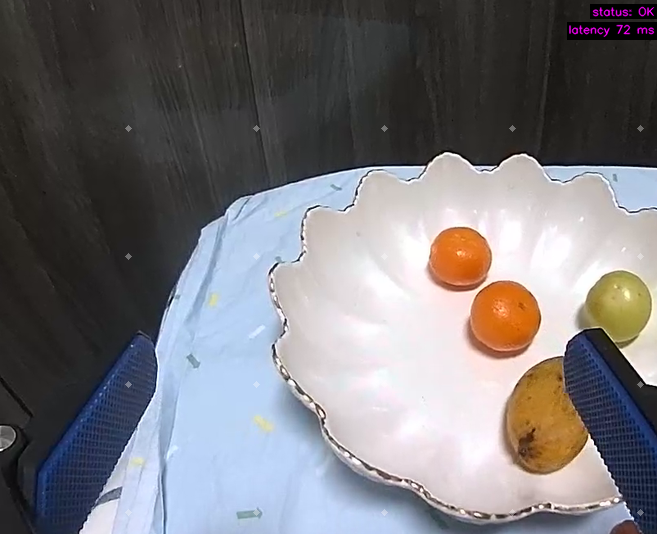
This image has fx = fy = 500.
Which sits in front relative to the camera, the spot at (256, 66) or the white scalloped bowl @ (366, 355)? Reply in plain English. Should be the white scalloped bowl @ (366, 355).
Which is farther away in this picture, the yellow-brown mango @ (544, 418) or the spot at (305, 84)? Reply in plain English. The spot at (305, 84) is the farther one.
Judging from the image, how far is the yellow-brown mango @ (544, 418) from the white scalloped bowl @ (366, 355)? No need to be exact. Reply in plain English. ~0.12 m
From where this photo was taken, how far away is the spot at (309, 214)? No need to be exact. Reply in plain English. The depth is 0.34 m.
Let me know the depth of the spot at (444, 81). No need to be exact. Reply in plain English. About 0.57 m from the camera.
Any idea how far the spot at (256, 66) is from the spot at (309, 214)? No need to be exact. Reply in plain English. The distance is about 0.20 m.
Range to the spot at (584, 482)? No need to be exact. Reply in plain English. It's 0.22 m away.
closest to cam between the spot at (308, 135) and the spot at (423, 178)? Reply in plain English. The spot at (423, 178), I think.
